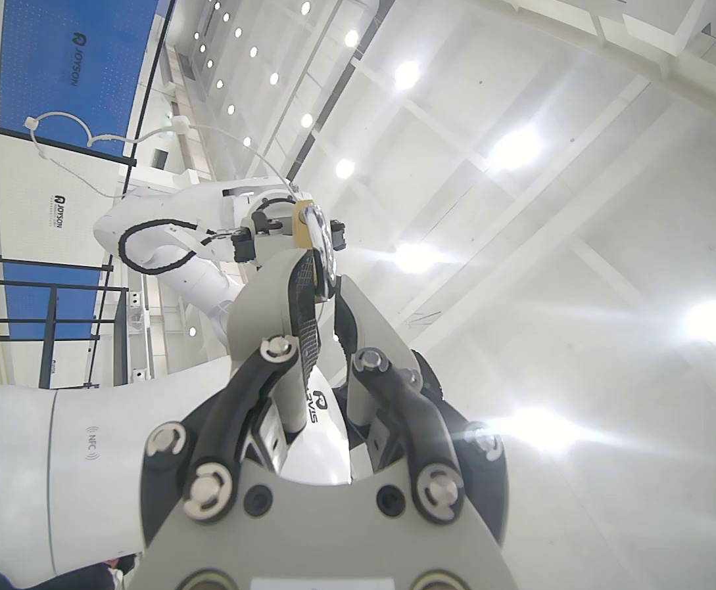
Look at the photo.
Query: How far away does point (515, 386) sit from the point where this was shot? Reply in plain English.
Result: 6.64 m or so.
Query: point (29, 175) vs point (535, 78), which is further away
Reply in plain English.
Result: point (535, 78)
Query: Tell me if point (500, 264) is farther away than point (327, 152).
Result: No
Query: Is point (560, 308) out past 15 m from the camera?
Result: No
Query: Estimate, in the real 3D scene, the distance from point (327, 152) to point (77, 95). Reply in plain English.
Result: Estimated: 8.09 m.
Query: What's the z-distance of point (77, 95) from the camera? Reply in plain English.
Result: I'd estimate 2.24 m.
